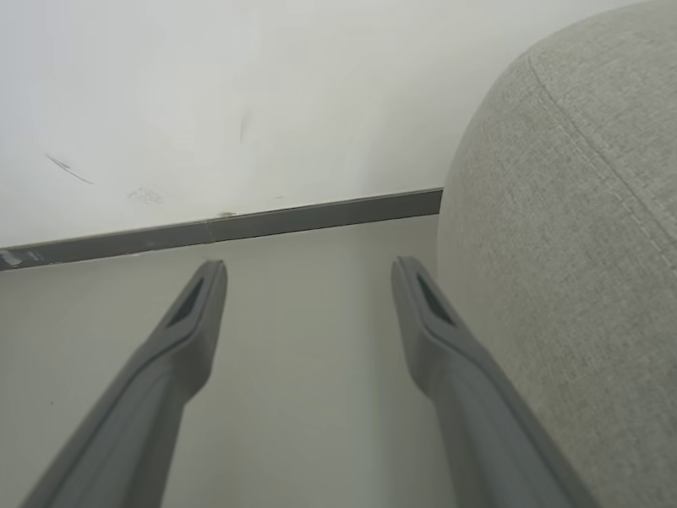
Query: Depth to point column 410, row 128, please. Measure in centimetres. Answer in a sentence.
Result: The distance between the camera and point column 410, row 128 comes out to 52.0 centimeters.
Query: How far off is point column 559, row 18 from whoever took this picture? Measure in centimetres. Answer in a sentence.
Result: From where the picture was taken, point column 559, row 18 is about 45.4 centimeters away.
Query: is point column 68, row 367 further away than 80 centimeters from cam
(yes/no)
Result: No
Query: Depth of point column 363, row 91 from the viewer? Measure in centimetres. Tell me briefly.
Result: Point column 363, row 91 is at a depth of 49.0 centimeters.
